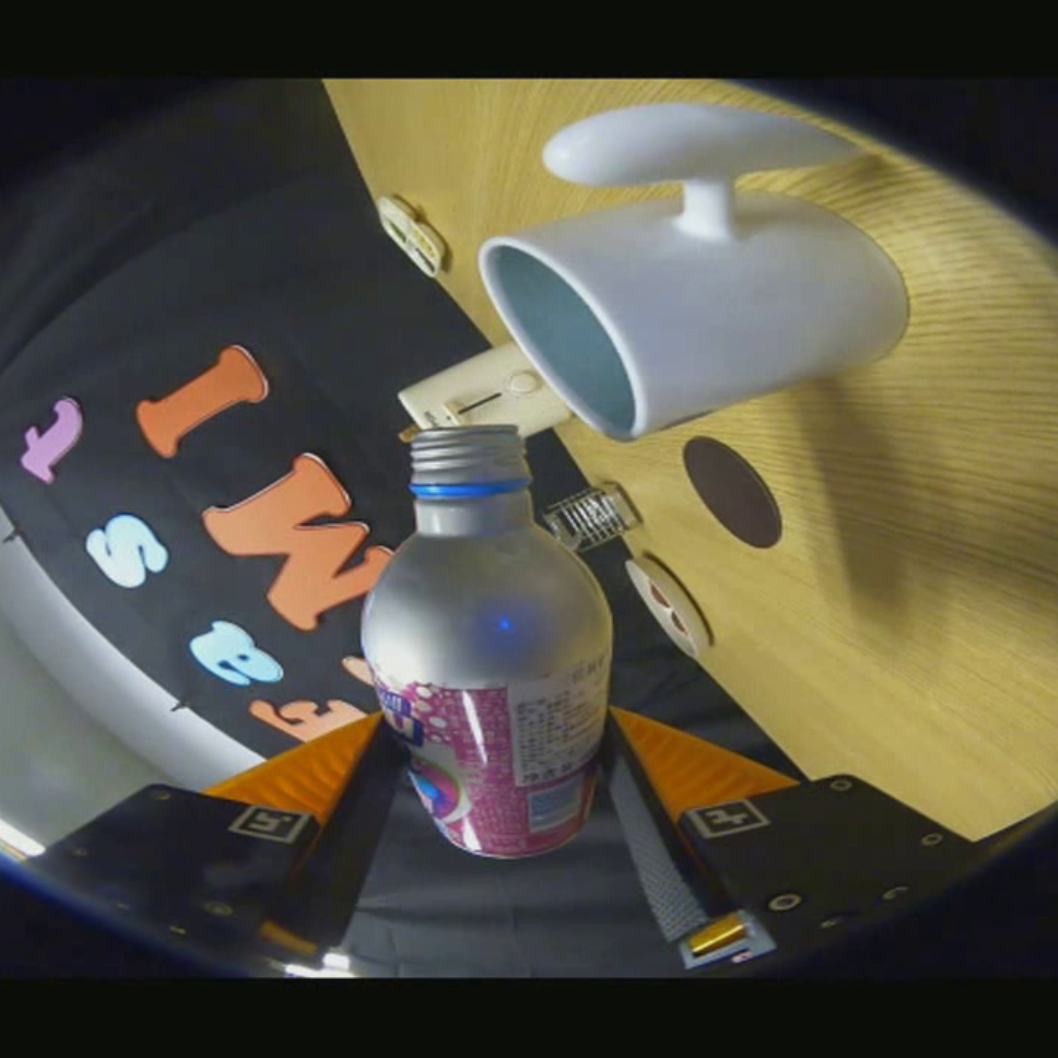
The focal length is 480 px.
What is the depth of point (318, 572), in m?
0.992
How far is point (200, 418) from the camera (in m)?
0.776
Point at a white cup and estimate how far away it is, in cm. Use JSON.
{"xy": [689, 303], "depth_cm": 8.4}
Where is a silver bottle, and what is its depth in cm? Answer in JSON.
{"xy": [488, 629], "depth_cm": 10.1}
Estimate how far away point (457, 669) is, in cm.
10.0
